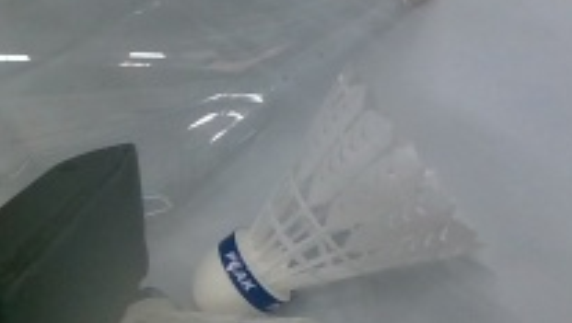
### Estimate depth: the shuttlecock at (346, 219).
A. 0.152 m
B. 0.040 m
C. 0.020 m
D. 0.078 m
A

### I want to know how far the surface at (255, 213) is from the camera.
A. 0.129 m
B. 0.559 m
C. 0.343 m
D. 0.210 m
D

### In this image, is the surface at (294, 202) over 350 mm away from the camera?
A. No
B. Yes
A

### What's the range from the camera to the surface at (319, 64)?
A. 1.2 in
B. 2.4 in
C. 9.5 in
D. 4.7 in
C

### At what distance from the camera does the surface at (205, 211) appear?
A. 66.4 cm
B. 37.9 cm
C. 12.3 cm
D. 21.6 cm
D

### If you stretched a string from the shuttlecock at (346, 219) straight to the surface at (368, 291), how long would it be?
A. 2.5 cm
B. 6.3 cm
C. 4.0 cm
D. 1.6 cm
C

